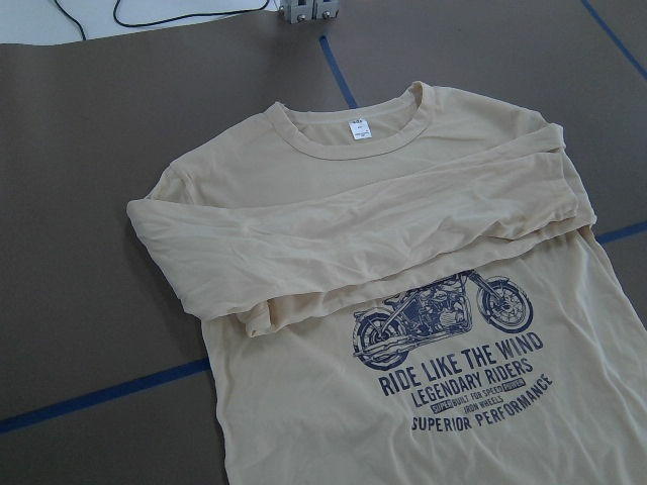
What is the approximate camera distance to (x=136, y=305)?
400mm

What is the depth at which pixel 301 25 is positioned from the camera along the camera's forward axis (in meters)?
0.581

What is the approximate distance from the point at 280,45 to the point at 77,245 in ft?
1.068

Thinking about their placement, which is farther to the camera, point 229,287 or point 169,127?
point 169,127

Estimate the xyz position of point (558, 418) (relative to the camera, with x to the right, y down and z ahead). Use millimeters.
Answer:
(194, 144, 388)

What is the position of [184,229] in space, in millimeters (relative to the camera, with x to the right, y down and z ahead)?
(-128, -14, 432)

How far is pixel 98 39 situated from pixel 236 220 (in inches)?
11.44

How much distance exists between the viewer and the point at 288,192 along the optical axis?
467 mm

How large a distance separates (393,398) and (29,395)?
283 mm

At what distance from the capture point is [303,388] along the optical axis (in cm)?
38.1

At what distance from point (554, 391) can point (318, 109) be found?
36.4 cm

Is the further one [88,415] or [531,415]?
[531,415]

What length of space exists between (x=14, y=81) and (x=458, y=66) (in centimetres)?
50.4

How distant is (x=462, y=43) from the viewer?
600 mm

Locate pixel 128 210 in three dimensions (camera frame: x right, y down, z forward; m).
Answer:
(-0.176, -0.031, 0.425)

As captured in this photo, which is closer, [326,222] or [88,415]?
[88,415]

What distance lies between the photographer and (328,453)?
36.1 cm

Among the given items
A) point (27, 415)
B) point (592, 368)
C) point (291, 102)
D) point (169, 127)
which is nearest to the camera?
point (27, 415)

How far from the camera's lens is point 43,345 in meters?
0.376

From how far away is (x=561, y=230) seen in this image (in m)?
0.463

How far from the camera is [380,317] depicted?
0.416 meters

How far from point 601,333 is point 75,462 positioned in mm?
451

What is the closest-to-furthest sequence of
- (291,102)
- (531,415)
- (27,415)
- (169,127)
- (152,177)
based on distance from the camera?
(27,415) → (531,415) → (152,177) → (169,127) → (291,102)
